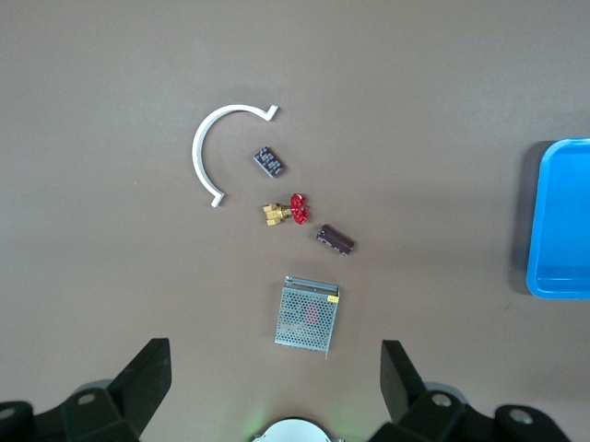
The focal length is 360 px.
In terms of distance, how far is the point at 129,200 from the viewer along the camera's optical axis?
2.139 ft

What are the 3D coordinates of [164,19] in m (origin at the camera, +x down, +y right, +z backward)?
(-0.336, -0.219, -0.580)

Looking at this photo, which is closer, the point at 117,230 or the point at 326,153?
the point at 326,153

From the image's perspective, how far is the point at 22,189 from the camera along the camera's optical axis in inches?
26.12

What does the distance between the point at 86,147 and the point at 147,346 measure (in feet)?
2.03

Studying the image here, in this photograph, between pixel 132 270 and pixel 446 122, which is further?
pixel 132 270

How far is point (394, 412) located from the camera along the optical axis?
128 mm

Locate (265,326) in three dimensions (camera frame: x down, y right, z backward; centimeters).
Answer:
(19.5, -6.1, -68.4)

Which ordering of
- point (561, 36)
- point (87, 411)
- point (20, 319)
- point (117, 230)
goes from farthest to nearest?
1. point (20, 319)
2. point (117, 230)
3. point (561, 36)
4. point (87, 411)

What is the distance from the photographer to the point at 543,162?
0.55 metres

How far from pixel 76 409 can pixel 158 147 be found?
58.9 cm

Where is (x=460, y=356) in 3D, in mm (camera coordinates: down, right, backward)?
(247, 304, -665)

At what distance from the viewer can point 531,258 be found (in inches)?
22.95

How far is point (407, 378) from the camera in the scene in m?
0.12

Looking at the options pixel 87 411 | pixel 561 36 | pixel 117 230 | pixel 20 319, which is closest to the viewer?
pixel 87 411

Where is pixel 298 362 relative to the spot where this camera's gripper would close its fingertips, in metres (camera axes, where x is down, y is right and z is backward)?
(0.206, 0.011, -0.530)

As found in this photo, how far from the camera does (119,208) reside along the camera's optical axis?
65.7 centimetres

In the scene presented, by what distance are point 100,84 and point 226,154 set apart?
9.78 inches

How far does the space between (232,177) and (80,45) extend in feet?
1.11

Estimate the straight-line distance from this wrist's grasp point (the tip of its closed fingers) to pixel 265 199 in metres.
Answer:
0.48

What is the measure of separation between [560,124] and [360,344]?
1.650 feet

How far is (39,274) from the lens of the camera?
0.70 metres

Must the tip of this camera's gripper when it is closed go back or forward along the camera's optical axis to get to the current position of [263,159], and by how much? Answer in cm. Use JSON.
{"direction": "forward", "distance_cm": 42.7}

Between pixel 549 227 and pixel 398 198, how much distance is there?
25.8 centimetres

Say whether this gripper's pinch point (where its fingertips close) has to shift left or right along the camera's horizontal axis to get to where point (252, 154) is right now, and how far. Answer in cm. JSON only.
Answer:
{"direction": "left", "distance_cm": 6.9}

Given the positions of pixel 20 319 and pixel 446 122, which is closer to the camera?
pixel 446 122

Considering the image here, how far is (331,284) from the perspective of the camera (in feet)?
2.15
